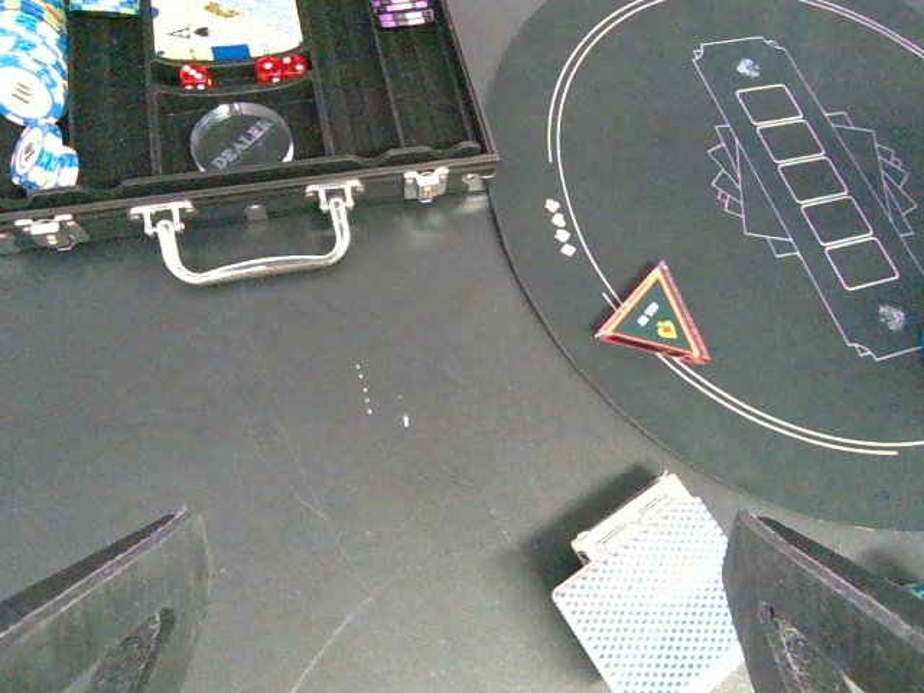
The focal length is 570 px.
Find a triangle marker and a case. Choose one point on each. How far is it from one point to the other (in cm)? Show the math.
Triangle marker: pixel (653, 321), depth: about 34.7 cm
Case: pixel (383, 116), depth: about 37.4 cm
Offset in the image plane: about 21.7 cm
Depth offset = 37.4 - 34.7 = 2.7 cm
Total distance = sqrt(offset in the image plane^2 + depth offset^2) = sqrt(21.7^2 + 2.7^2) = 21.9 cm
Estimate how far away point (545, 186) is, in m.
0.380
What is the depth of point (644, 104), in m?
0.417
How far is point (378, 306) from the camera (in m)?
0.337
